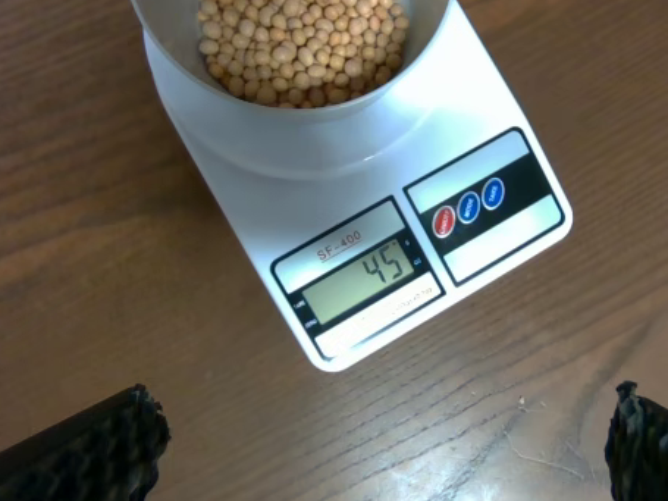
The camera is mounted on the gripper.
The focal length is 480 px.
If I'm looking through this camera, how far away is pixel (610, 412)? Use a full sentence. The distance between the lens and pixel (610, 412) is 23.7 centimeters.
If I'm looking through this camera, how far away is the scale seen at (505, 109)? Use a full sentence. The distance between the lens and the scale seen at (505, 109) is 23.0 centimeters.
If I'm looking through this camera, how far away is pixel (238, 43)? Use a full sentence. The distance between the lens and pixel (238, 43) is 20.5 centimeters.
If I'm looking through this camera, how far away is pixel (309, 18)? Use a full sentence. The distance between the lens and pixel (309, 18) is 20.3 centimeters.
